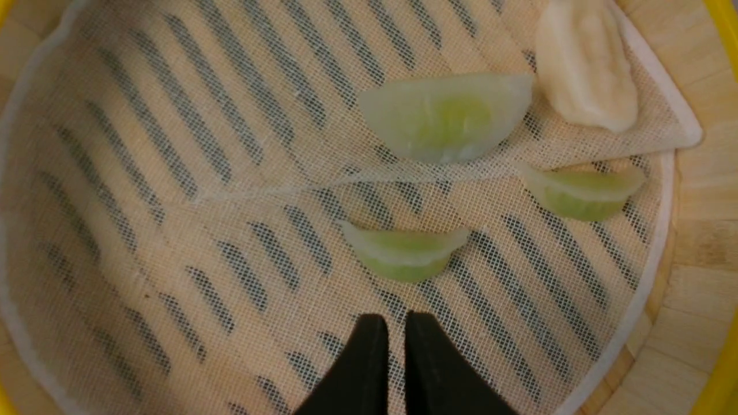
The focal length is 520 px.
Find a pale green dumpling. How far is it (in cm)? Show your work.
Pixel: (441, 119)
Edges: (369, 127), (526, 111)
Size in the image = √((526 - 369)² + (127 - 111)²) = 158 px
Physical size ≈ 6.1 cm
Depth = focal length · physical size / size in the image = 520 · 6.1 / 158 = 20.1 cm
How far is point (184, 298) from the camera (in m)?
0.200
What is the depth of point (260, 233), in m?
0.202
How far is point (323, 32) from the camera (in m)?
0.214
